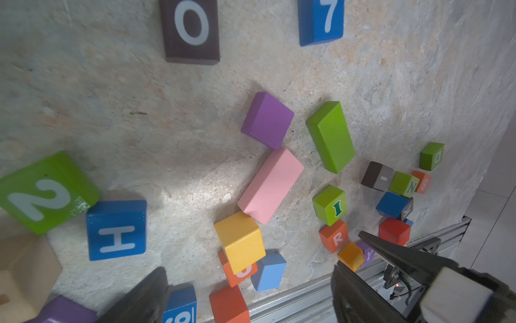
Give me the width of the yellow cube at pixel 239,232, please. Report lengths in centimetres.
about 2.9 cm

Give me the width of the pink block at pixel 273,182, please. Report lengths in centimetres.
about 3.1 cm

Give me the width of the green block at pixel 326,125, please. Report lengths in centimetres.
about 3.3 cm

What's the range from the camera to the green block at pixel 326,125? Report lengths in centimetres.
about 15.4 cm

